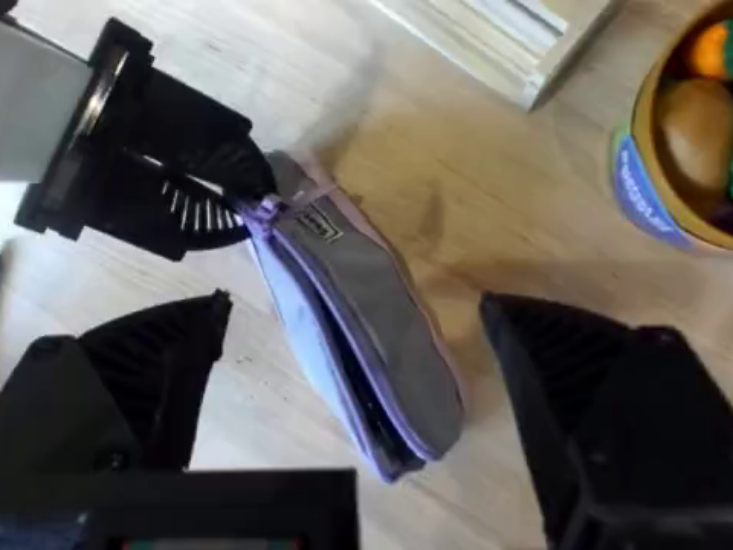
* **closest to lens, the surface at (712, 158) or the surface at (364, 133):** the surface at (712, 158)
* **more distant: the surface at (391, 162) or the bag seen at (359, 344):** the surface at (391, 162)
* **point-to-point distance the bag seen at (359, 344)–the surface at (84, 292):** 24.5 cm
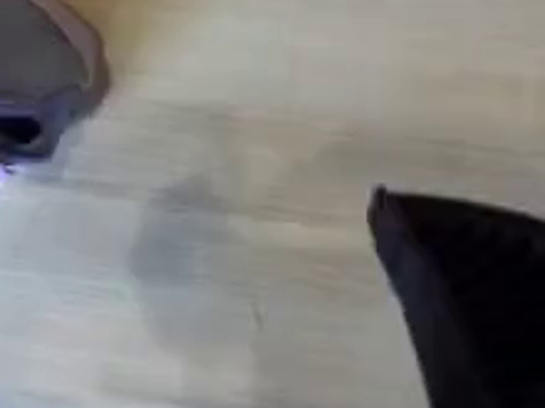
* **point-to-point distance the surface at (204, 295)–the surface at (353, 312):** 6.6 cm
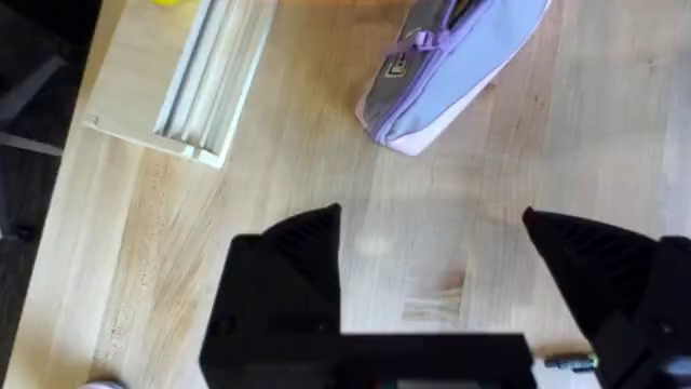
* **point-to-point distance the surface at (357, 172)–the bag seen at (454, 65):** 12.1 cm
